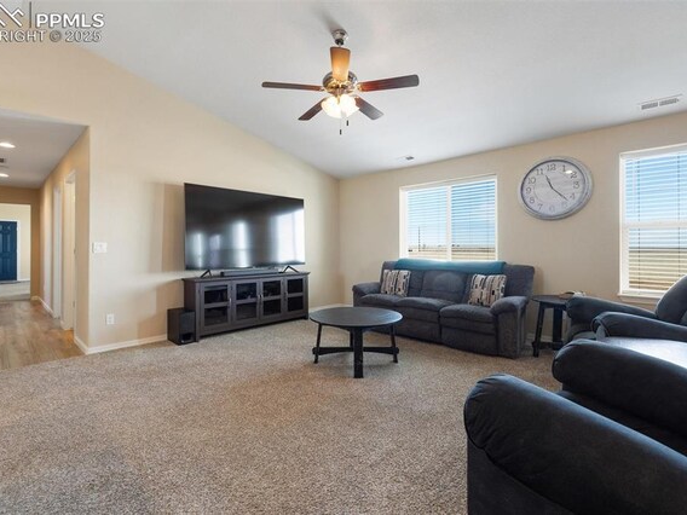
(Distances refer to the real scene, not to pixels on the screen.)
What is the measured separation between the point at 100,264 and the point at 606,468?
4521mm

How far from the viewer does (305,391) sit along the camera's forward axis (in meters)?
2.84

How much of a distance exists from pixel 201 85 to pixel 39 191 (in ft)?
19.4

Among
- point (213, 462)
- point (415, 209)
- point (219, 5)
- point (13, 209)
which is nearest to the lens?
point (213, 462)

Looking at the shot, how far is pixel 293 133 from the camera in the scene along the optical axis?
491 cm

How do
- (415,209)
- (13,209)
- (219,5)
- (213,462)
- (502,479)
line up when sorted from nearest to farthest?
(502,479)
(213,462)
(219,5)
(415,209)
(13,209)

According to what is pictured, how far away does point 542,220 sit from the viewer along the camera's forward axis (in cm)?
428

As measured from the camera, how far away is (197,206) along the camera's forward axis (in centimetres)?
441

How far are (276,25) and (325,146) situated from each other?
7.27 feet

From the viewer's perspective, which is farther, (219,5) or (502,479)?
(219,5)

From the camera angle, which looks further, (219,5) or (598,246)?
(598,246)

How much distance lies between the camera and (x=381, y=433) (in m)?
2.20

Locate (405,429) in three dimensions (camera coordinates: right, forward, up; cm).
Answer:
(39, 224, -108)

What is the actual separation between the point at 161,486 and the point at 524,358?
3353 millimetres

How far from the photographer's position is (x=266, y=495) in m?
1.66

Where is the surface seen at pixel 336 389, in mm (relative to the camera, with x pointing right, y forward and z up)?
(-53, 2865, -1062)

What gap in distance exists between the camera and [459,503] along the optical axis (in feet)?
5.25

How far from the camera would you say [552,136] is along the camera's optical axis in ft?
13.5

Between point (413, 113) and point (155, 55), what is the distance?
2772 mm

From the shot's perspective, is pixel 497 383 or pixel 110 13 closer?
pixel 497 383

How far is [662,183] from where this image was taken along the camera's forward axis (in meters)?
3.65

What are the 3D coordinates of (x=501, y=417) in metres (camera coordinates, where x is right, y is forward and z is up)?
(0.43, 0.97, -0.43)

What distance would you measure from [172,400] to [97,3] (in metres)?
3.37
